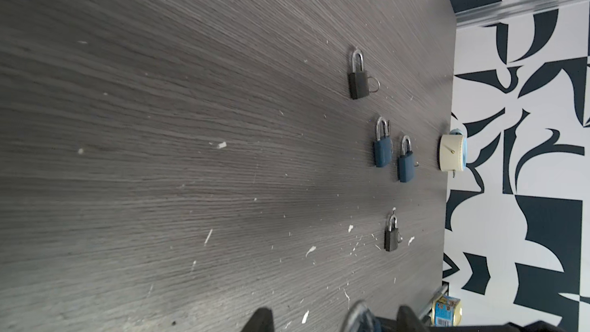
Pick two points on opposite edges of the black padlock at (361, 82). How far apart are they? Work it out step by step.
Actual span ~ 4.3 cm
Opposite edges: (351, 61), (368, 95)
Span in pixels = sqrt((368 - 351)**2 + (95 - 61)**2) = 38 px
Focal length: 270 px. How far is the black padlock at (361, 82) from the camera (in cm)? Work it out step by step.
Distance from the camera = focal length * actual span / span in pixels = 270 * 4.3 / 38 = 30.6 cm
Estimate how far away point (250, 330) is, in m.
0.080
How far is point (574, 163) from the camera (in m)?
0.659
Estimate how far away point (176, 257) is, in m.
0.164
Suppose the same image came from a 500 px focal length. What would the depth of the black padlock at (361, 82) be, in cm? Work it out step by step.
Distance from the camera = focal length * actual span / span in pixels = 500 * 4.3 / 38 = 56.6 cm
